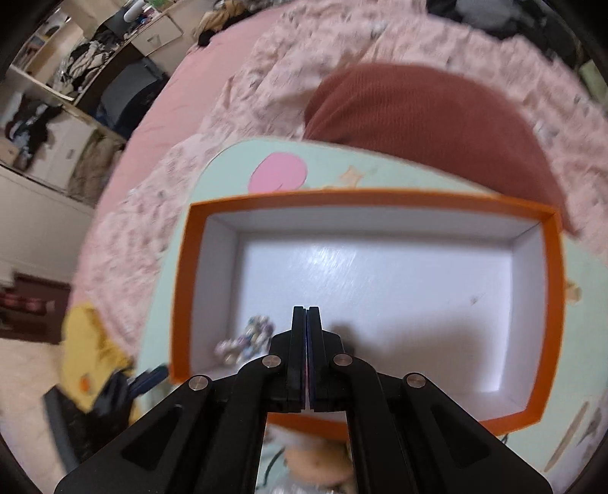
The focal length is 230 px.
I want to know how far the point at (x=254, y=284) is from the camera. 18.5 cm
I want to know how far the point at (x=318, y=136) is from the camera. 20.5 cm
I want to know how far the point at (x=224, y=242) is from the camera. 17.8 cm
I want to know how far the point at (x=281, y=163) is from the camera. 21.1 cm
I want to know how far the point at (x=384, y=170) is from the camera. 17.9 cm
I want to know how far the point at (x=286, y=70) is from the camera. 31.9 cm
